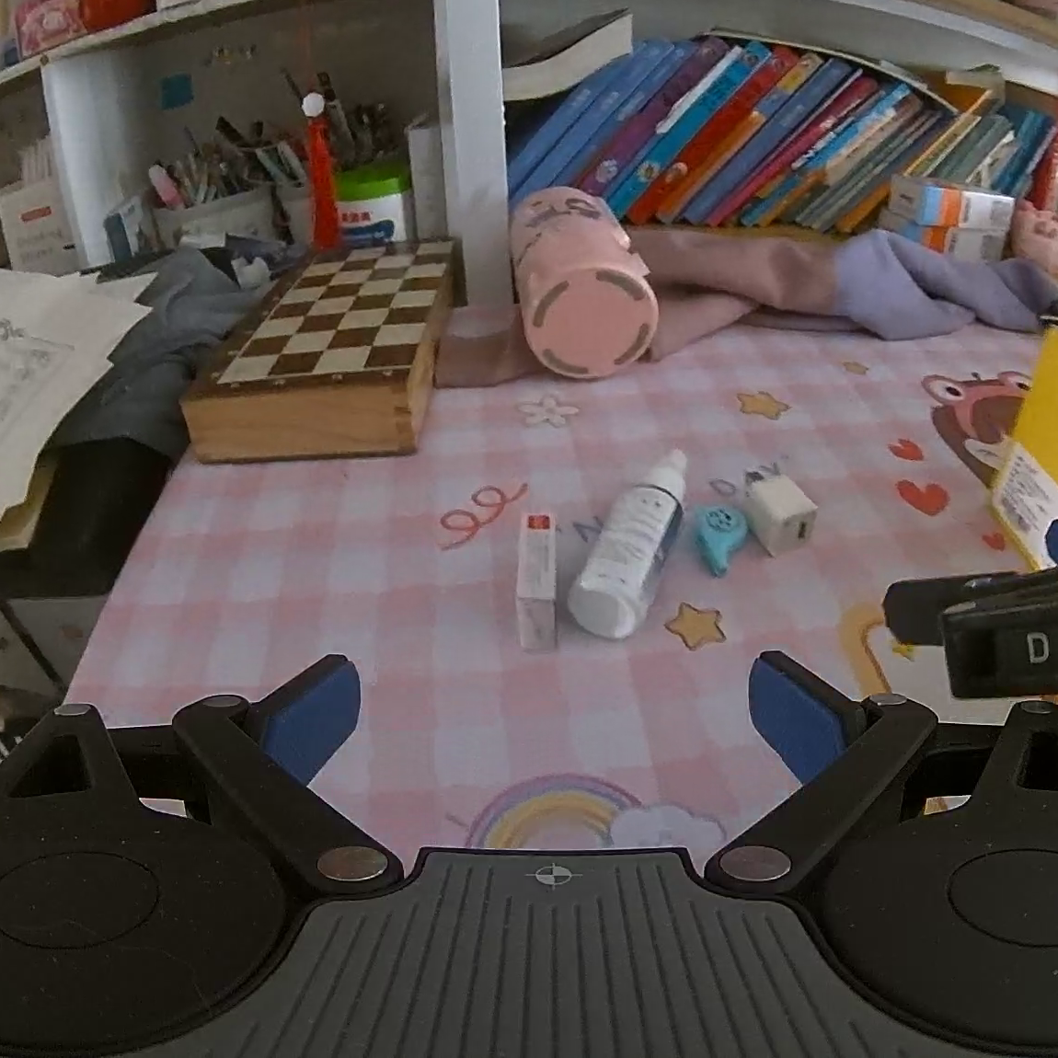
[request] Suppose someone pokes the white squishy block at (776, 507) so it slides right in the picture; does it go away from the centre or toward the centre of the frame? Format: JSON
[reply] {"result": "away from the centre"}
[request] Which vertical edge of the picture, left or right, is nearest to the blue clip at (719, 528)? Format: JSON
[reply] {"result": "right"}
